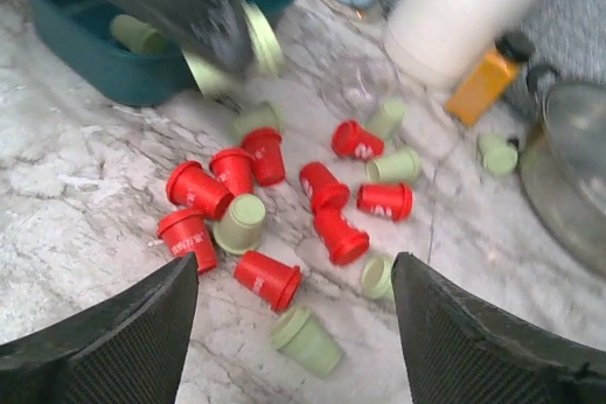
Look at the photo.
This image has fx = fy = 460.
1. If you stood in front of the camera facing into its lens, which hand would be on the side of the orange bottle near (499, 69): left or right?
left
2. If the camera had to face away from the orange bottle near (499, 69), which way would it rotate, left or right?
left
